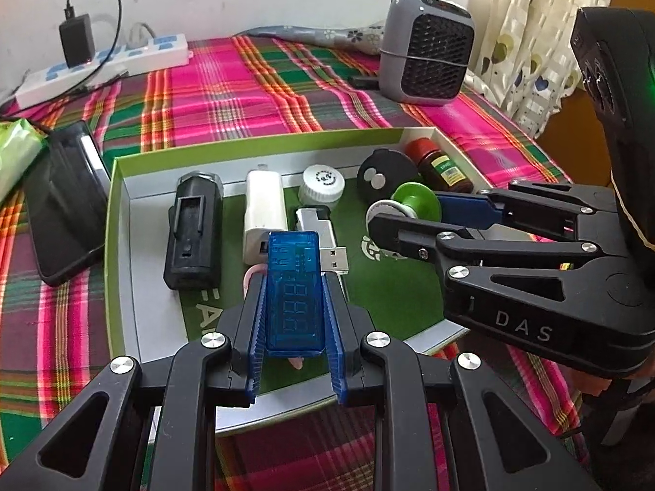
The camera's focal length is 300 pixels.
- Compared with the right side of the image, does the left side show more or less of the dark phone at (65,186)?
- more
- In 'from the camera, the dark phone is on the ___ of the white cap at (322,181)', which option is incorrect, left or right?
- right
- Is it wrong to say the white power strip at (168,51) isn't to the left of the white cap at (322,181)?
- yes
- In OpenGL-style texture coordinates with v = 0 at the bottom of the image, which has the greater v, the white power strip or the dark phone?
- the white power strip
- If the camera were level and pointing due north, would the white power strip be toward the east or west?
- west
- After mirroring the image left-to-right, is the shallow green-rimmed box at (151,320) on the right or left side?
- right
